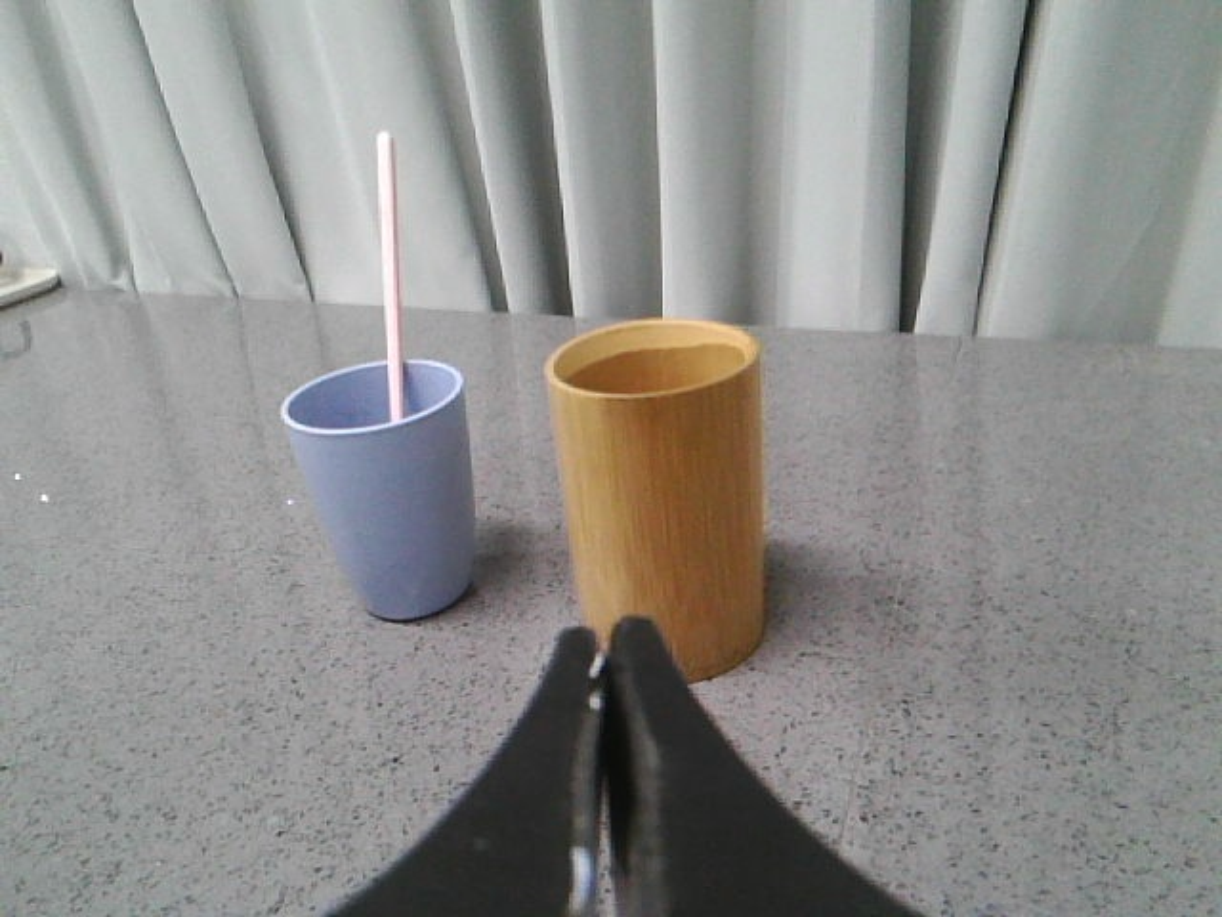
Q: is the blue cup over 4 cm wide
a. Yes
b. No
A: a
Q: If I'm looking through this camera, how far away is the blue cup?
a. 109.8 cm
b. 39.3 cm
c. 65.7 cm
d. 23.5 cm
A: b
